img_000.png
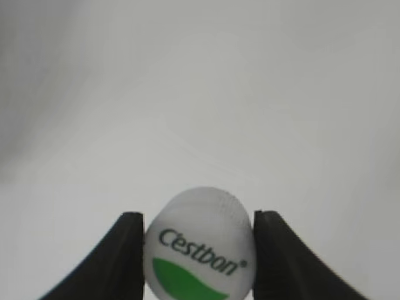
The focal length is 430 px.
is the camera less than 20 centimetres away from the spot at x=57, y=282 No
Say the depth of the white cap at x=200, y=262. 10.4 centimetres
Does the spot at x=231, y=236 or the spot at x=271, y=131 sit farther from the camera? The spot at x=271, y=131
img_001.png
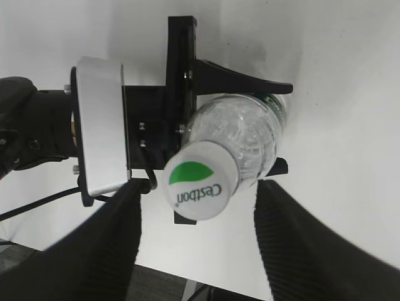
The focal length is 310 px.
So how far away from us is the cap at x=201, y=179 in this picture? 12.1 centimetres
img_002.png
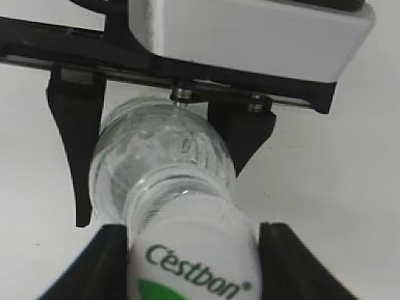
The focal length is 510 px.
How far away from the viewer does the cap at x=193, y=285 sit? 10.6 centimetres
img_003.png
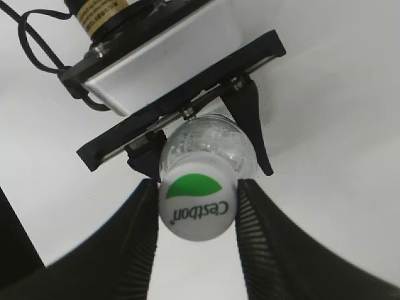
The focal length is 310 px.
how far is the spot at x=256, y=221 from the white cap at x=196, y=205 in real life 2.6 centimetres
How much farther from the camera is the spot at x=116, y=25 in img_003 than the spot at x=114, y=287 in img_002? 7.6 centimetres
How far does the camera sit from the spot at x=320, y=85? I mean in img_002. 23.5 centimetres
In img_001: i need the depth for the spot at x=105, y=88 14.9 centimetres
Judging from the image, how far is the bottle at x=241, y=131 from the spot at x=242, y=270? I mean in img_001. 23.7 centimetres
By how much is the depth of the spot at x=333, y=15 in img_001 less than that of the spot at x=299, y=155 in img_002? 7.2 centimetres
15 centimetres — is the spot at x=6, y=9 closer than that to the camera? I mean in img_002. No
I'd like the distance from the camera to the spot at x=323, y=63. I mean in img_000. 25.7 centimetres
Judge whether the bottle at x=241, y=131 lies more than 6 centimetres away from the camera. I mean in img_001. Yes
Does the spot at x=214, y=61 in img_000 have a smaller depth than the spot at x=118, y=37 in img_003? No
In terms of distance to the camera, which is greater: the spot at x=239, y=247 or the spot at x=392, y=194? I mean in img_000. The spot at x=392, y=194
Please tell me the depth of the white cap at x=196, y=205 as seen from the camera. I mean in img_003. 10.9 centimetres
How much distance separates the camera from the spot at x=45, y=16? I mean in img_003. 29.9 centimetres
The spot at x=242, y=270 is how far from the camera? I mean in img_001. 34.3 centimetres
